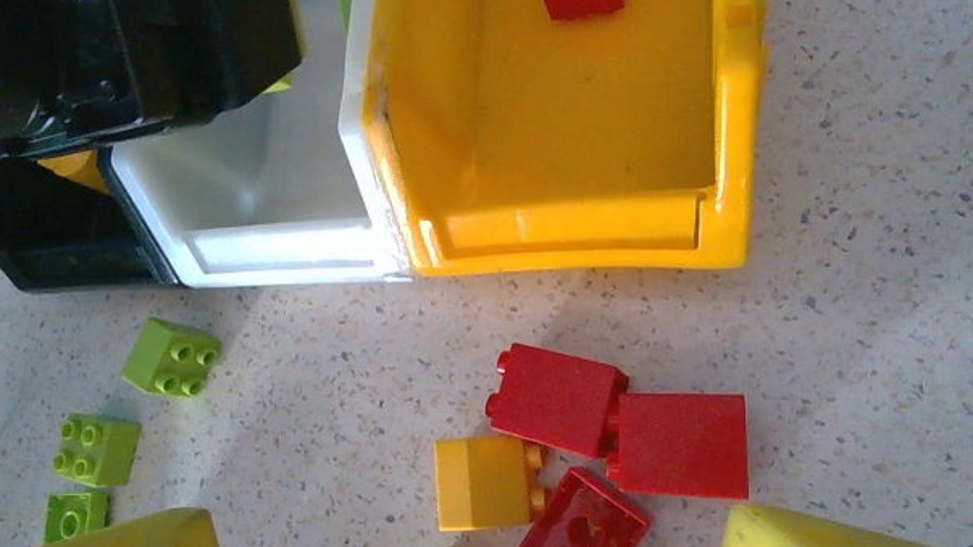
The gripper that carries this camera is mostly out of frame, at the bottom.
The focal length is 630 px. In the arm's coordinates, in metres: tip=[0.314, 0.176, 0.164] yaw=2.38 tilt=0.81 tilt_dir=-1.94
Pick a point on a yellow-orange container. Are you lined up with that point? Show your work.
Yellow-orange container: pixel (562, 234)
Spot straight below the gripper: (614, 509)
Offset right in the picture ≈ -0.008 m
Offset up in the picture ≈ 0.093 m
Picture right, in the arm's axes = (cos(yaw), sin(yaw)) = (cos(2.38), sin(2.38)) = (-0.724, 0.690)
Picture up, in the arm's axes = (-sin(yaw), cos(yaw)) = (-0.690, -0.724)
Move = offset right * picture right + offset up * picture up = -0.008 * (-0.724, 0.690) + 0.093 * (-0.690, -0.724) = (-0.058, -0.073) m
Goal = tip + move = (0.314, 0.176) + (-0.058, -0.073) = (0.256, 0.103) m
Length of the move = sqrt((-0.058)^2 + (-0.073)^2) = 0.093 m
Lined up (within 0.02 m)? 0.093 >= 0.02, so no
